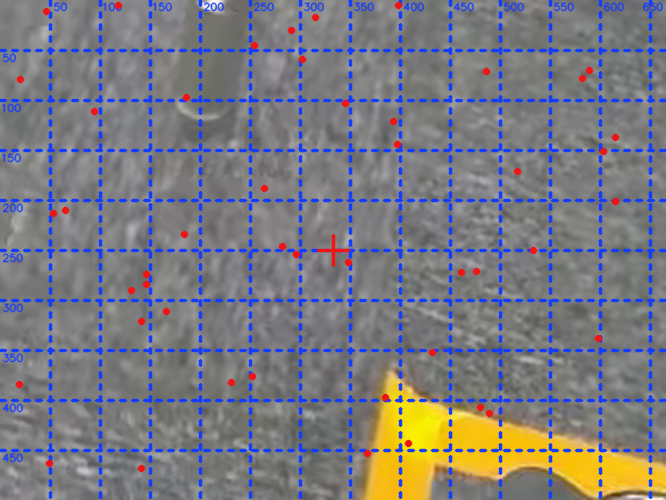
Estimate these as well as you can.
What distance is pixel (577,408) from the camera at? 0.278 m.
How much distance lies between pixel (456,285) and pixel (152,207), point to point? 0.085 m.
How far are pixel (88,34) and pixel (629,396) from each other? 0.181 m.
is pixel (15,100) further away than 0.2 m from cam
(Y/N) Y.
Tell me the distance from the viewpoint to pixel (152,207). 0.272 m.
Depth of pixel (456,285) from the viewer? 0.284 m.
